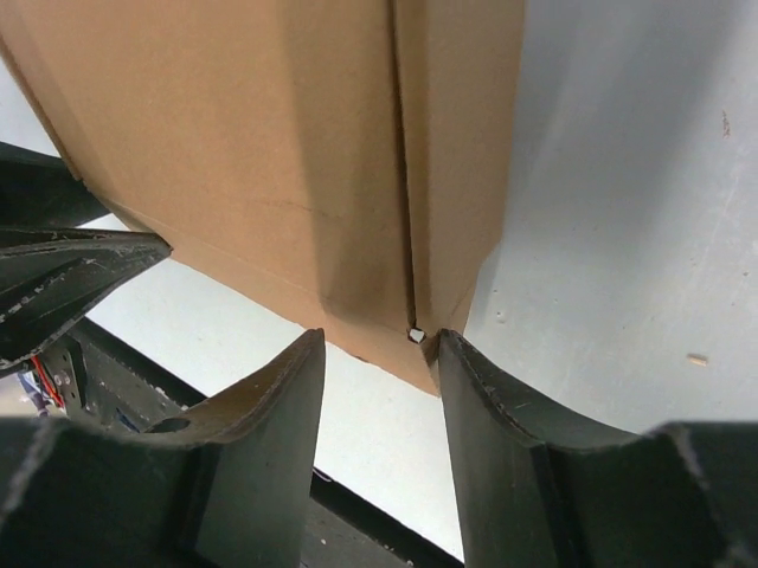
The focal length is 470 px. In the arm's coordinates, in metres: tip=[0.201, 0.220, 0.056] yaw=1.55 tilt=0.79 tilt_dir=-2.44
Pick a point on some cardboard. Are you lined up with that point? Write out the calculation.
Cardboard: pixel (314, 148)
Spot straight below the gripper: (387, 335)
Error right in the picture ≈ -0.005 m
Error up in the picture ≈ 0.060 m
Picture right, in the arm's axes = (cos(yaw), sin(yaw)) = (cos(1.55), sin(1.55)) = (0.021, 1.000)
Picture up, in the arm's axes = (-sin(yaw), cos(yaw)) = (-1.000, 0.021)
Move = error right * picture right + error up * picture up = -0.005 * (0.021, 1.000) + 0.060 * (-1.000, 0.021) = (-0.060, -0.004) m
Target = tip + move = (0.201, 0.220) + (-0.060, -0.004) = (0.141, 0.216) m
Distance to move = sqrt((-0.060)^2 + (-0.004)^2) = 0.060 m
Lined up (within 0.02 m)? 0.060 >= 0.02, so no
